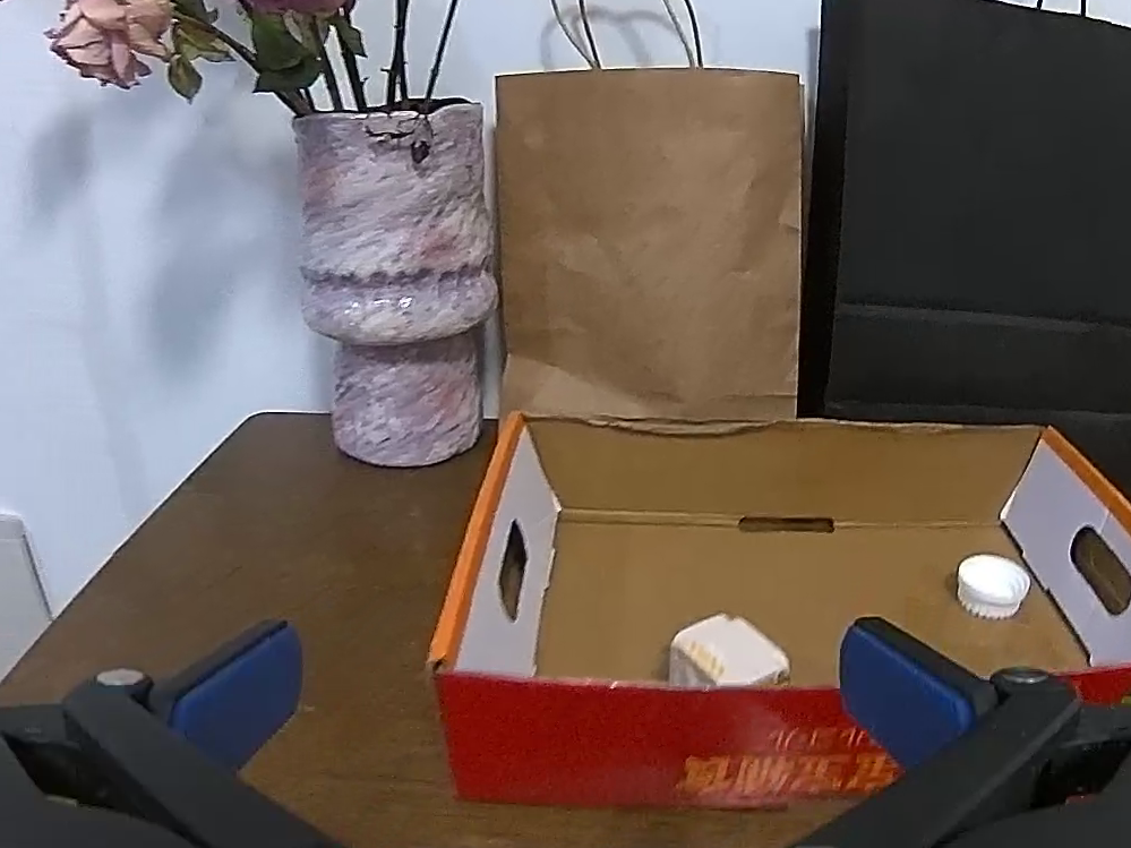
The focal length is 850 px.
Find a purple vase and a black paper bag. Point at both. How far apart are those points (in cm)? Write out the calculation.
Purple vase: at (397, 236), depth ≈ 50.2 cm
Black paper bag: at (1002, 164), depth ≈ 45.9 cm
Difference across the image ≈ 37.6 cm
Depth difference = 50.2 - 45.9 = 4.3 cm
Straight-line distance = √(difference across the image² + depth difference²) = √(37.6² + 4.3²) = 37.8 cm
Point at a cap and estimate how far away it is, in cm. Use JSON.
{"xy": [988, 583], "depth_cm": 40.9}
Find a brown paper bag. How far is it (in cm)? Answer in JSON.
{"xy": [643, 190], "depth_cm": 54.0}
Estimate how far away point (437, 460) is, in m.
0.583
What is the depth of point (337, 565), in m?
0.467
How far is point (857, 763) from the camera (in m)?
0.286
